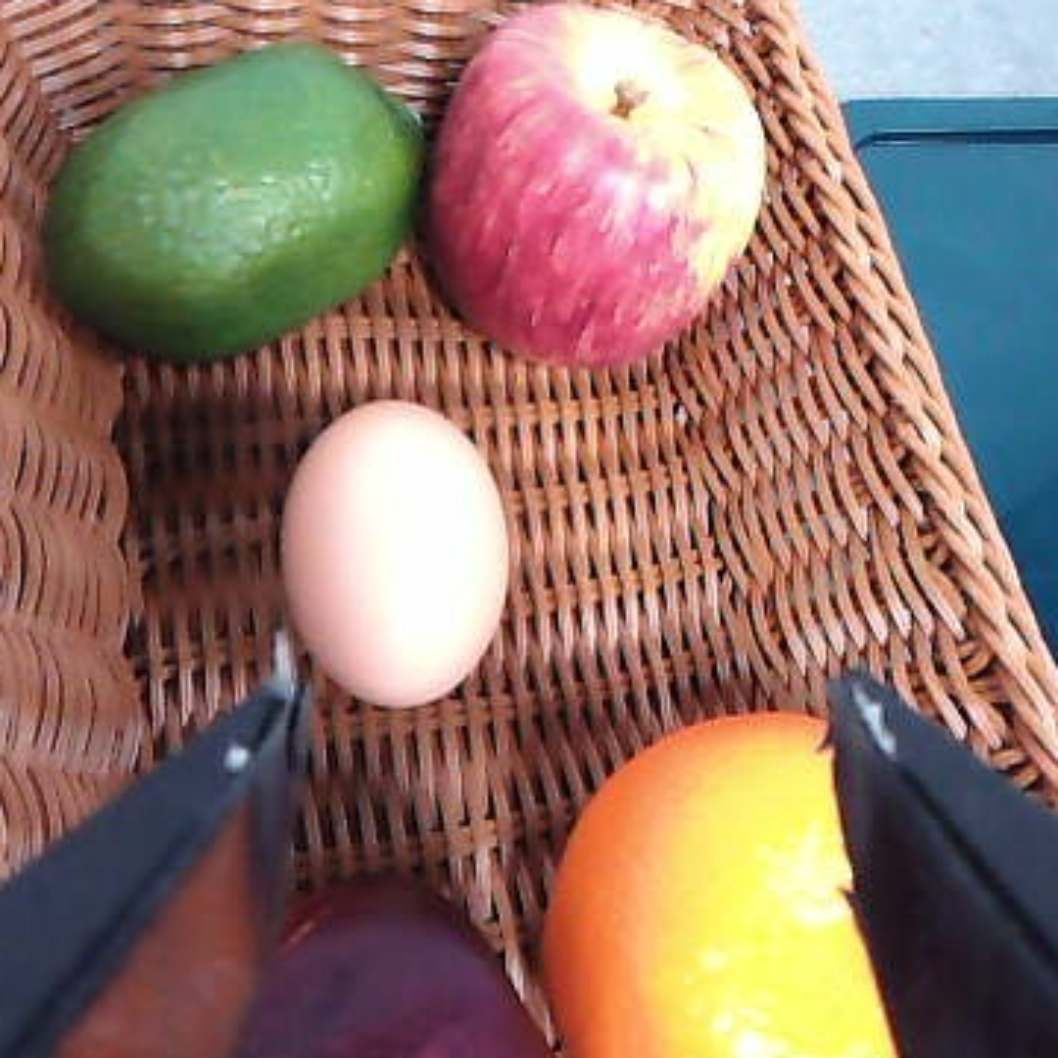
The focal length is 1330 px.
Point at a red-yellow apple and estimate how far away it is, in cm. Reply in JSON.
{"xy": [595, 180], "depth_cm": 25.9}
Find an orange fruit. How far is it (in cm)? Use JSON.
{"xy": [721, 930], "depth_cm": 21.2}
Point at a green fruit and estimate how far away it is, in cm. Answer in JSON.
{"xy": [236, 201], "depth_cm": 25.1}
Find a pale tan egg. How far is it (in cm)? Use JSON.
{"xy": [392, 551], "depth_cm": 24.3}
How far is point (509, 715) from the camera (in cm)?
27.6
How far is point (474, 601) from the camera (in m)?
0.248
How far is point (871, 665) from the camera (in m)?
0.276
